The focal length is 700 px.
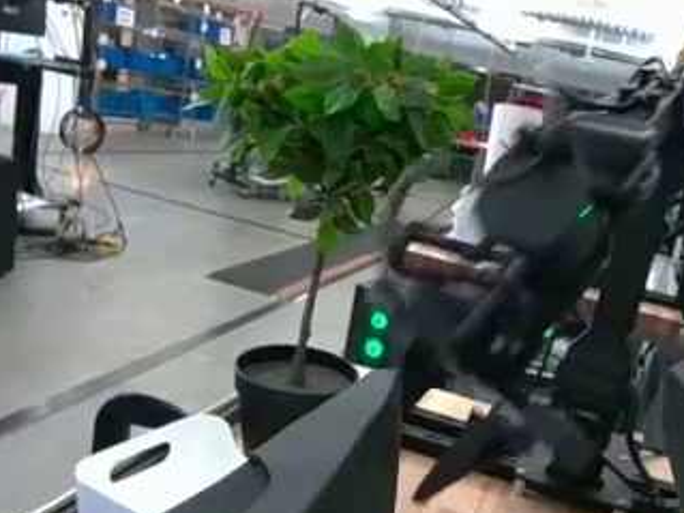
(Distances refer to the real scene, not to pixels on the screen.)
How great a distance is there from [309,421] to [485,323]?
399mm

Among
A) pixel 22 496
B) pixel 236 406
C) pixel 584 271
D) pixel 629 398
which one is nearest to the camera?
pixel 584 271

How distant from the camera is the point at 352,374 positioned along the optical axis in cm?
73.7

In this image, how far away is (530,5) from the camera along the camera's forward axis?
5.151m

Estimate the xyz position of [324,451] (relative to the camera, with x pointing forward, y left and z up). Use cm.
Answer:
(7.6, 0.2, -2.1)

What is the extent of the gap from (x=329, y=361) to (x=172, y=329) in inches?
112.08

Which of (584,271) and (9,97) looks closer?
(584,271)

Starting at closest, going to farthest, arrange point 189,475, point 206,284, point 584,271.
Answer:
point 584,271 → point 189,475 → point 206,284

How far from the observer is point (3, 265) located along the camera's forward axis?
3.842 metres

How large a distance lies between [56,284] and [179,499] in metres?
3.577

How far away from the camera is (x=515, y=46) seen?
531.1 cm

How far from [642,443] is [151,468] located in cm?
50.4

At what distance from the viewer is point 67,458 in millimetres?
2330

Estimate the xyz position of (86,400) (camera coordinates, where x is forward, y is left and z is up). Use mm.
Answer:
(2706, 898, -523)

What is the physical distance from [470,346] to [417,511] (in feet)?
0.891

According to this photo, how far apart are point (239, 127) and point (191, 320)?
306.1 cm

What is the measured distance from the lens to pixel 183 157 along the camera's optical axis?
701.7 cm

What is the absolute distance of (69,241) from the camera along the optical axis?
443.2cm

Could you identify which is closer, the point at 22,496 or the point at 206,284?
the point at 22,496

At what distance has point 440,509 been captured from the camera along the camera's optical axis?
0.674m

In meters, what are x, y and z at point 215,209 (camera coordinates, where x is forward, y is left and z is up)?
(6.018, 0.990, 0.380)

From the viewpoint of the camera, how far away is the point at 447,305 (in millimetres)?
498

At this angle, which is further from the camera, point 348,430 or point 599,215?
point 599,215
